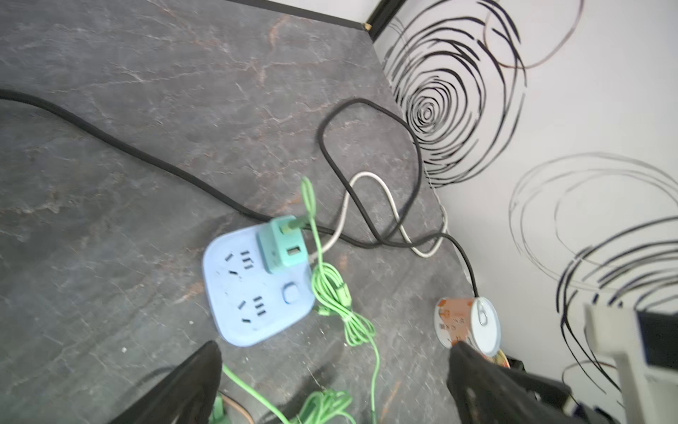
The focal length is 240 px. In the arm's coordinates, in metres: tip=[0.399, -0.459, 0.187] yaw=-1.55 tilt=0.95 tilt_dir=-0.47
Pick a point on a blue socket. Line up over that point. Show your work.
Blue socket: at (249, 308)
Spot straight below the gripper: (247, 323)
Gap right in the image ≈ 0.000 m
Gap up in the image ≈ 0.012 m
Image right, in the arm's axes = (cos(yaw), sin(yaw)) = (cos(-1.55), sin(-1.55)) = (0.021, -1.000)
Image up, in the arm's axes = (-sin(yaw), cos(yaw)) = (1.000, 0.021)
Move = gap right × image right + gap up × image up = 0.000 × (0.021, -1.000) + 0.012 × (1.000, 0.021) = (0.012, 0.000) m
Goal = tip + move = (0.399, -0.459) + (0.012, 0.000) = (0.411, -0.459) m
Length of the move = √(0.012² + 0.000²) = 0.012 m
Lined up before the move (within 0.02 m)? 0.012 < 0.02, so yes
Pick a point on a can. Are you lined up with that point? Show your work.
Can: at (466, 327)
Spot straight below the gripper: (247, 323)
Gap right in the image ≈ 0.298 m
Gap up in the image ≈ -0.017 m
Image right, in the arm's axes = (cos(yaw), sin(yaw)) = (cos(-1.55), sin(-1.55)) = (0.021, -1.000)
Image up, in the arm's axes = (-sin(yaw), cos(yaw)) = (1.000, 0.021)
Move = gap right × image right + gap up × image up = 0.298 × (0.021, -1.000) + (-0.017) × (1.000, 0.021) = (-0.011, -0.298) m
Goal = tip + move = (0.399, -0.459) + (-0.011, -0.298) = (0.388, -0.757) m
Length of the move = √((-0.011)² + (-0.298)²) = 0.298 m
Lined up (within 0.02 m)? 0.298 ≥ 0.02, so no
